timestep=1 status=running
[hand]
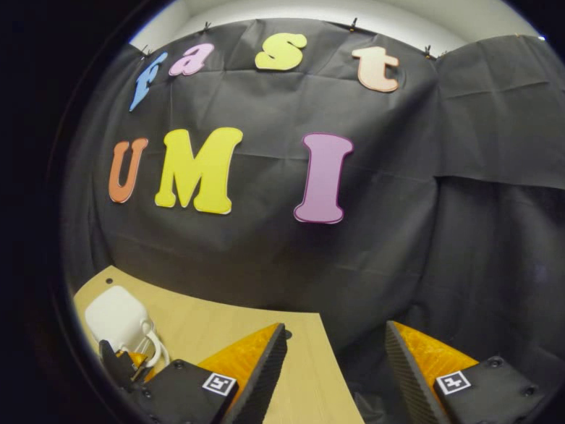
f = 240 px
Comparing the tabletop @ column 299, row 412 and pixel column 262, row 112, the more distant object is pixel column 262, row 112.
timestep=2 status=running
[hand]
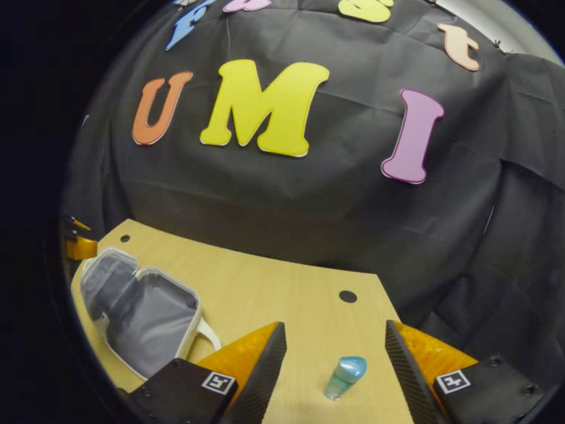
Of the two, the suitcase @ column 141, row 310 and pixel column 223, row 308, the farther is pixel column 223, row 308.
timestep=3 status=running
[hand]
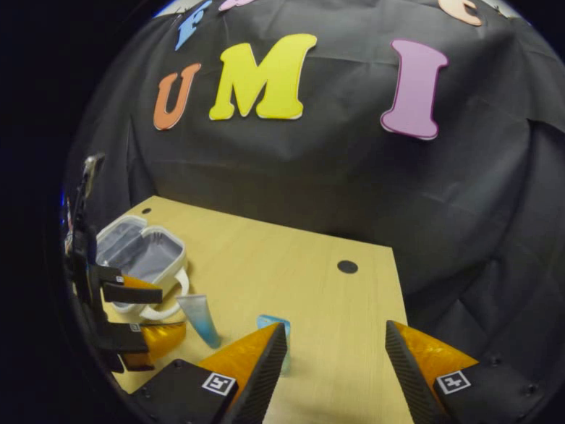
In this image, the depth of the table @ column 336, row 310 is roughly 17.2 inches.
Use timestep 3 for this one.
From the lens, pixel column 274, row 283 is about 20.2 inches away.
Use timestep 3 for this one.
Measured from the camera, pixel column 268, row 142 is 26.1 inches away.
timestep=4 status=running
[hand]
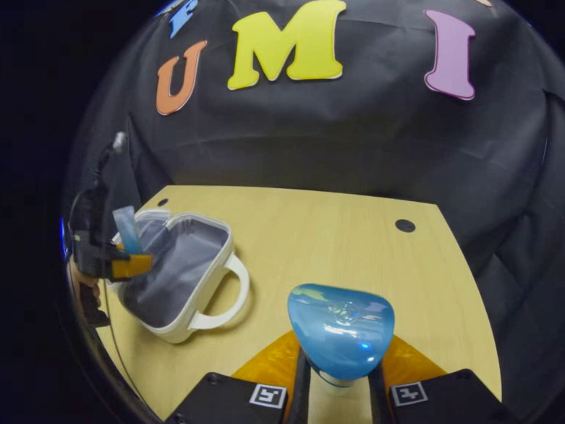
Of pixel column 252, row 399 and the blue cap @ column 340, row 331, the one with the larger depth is the blue cap @ column 340, row 331.
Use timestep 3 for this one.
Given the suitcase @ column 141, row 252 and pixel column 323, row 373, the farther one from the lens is the suitcase @ column 141, row 252.
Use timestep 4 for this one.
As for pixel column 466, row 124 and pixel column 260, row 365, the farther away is pixel column 466, row 124.
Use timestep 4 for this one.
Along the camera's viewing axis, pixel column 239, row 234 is 21.8 inches out.
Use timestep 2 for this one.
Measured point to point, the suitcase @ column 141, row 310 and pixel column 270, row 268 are 16.2 inches apart.
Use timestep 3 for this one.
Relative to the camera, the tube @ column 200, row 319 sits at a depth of 11.4 inches.
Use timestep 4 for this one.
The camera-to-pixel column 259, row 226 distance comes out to 22.8 inches.
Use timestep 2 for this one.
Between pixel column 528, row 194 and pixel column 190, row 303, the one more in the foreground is pixel column 190, row 303.
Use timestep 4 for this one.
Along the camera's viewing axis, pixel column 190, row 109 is 26.2 inches out.
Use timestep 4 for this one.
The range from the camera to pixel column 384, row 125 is 22.1 inches.
